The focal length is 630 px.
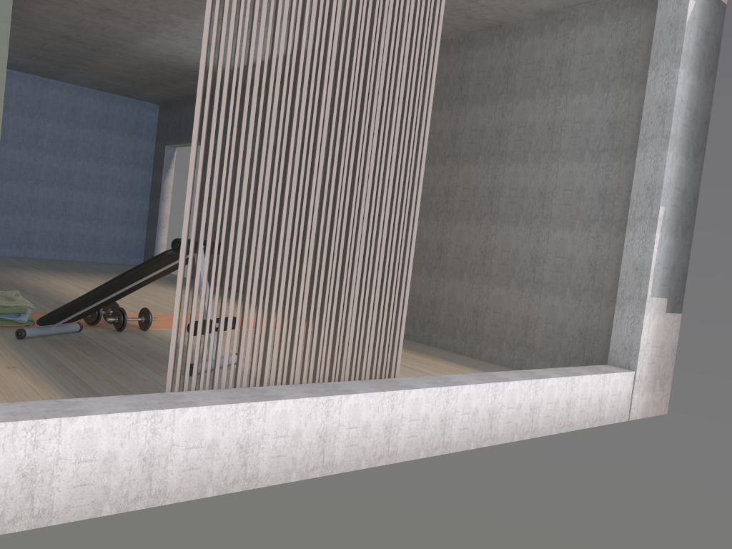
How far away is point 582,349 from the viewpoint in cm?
453

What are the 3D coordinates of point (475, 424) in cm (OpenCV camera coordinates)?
(51, 70, 296)

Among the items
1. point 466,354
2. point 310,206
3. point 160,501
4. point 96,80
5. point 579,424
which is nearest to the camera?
point 160,501

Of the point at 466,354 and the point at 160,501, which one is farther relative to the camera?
the point at 466,354

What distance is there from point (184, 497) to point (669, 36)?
3.74 meters

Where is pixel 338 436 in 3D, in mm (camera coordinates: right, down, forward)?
(-106, 621, 2432)

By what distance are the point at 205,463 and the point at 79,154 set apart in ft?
30.7

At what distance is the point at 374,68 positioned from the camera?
260 cm

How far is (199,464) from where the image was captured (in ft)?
6.78

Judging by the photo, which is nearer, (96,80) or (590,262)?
(590,262)

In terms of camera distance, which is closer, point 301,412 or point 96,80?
point 301,412

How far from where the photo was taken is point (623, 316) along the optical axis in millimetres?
3981

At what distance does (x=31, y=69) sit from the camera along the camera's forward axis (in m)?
9.23

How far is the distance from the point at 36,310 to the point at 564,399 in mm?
4059

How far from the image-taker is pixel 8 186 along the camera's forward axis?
954 cm

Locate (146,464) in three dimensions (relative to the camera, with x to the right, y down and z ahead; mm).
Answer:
(-674, 584, 1951)

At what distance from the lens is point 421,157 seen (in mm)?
2855

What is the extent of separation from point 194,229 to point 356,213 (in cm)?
72

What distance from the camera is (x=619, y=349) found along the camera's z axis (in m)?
3.99

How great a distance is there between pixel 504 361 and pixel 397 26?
10.2 ft

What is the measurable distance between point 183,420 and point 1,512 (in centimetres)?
53

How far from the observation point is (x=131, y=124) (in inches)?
417

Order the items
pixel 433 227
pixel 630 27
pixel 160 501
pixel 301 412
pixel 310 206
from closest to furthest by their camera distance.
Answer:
pixel 160 501, pixel 301 412, pixel 310 206, pixel 630 27, pixel 433 227
